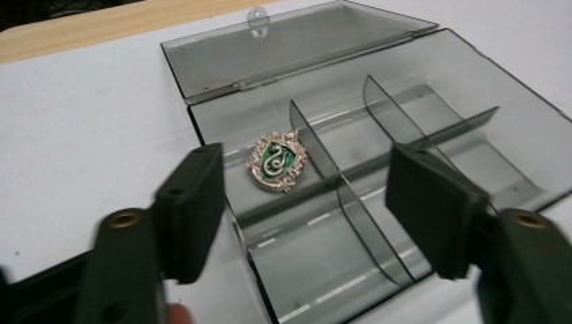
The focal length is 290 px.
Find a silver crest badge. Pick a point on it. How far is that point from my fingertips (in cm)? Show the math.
Where the fingertips would meet: pixel (311, 181), depth ≈ 11.4 cm
Silver crest badge: pixel (277, 161), depth ≈ 17.7 cm
Ahead = object depth − fingertip depth = 17.7 − 11.4 = 6.3 cm
Right of the fingertips ≈ -1.5 cm
Down from the fingertips ≈ -0.8 cm
Total distance = √(ahead² + right² + down²) = √(6.3² + (-1.5)² + (-0.8)²) = 6.5 cm
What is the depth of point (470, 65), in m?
0.192
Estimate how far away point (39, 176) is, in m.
0.179
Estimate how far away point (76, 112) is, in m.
0.209
